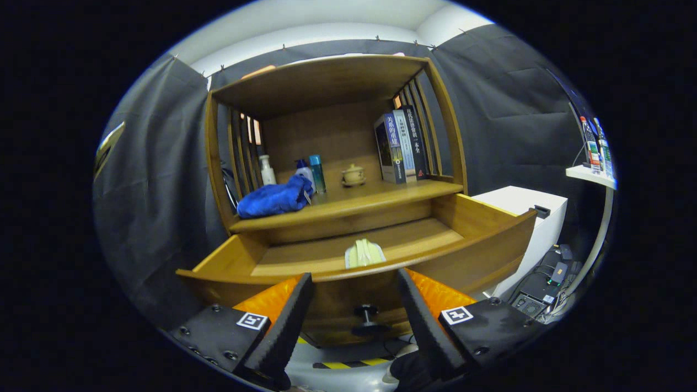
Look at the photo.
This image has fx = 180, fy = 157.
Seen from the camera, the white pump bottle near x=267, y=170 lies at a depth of 58.0 centimeters.
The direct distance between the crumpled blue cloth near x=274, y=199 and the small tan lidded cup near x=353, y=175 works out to 31.5 centimeters.
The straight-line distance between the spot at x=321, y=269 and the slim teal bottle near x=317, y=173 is 38.2 centimeters.
